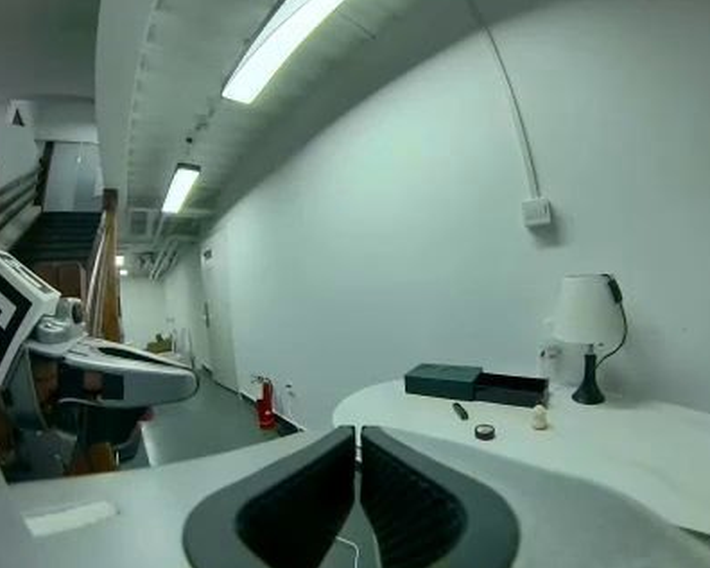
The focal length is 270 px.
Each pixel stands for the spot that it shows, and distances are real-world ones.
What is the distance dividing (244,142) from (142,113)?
94.6cm

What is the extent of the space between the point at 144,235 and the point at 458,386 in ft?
16.20

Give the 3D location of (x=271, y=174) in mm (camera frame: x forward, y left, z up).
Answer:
(2134, 694, 914)

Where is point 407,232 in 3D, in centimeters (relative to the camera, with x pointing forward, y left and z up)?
(119.1, -23.6, 23.5)

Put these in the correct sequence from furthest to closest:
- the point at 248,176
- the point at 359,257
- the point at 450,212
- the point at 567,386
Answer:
the point at 248,176, the point at 359,257, the point at 450,212, the point at 567,386

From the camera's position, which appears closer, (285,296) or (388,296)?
(388,296)

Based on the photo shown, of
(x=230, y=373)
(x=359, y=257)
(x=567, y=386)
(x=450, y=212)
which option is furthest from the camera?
(x=230, y=373)

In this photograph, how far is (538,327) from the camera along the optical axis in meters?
0.80

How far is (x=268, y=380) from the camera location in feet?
7.36

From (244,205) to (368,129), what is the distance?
1.69m

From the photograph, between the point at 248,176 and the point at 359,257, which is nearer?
the point at 359,257

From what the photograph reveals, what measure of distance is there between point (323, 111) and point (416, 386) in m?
1.71

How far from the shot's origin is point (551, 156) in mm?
738

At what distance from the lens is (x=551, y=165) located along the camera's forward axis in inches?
29.21

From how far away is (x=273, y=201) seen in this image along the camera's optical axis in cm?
210.5

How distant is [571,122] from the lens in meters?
0.67

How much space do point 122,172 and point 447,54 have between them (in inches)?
116.97

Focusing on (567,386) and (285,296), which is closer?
(567,386)

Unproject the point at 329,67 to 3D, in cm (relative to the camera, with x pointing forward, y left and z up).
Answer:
(154.3, 17.8, 145.0)

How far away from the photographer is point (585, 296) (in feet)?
1.86

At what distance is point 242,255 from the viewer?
259.6 cm

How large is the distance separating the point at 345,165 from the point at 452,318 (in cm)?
102.5

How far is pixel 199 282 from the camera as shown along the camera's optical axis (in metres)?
3.98
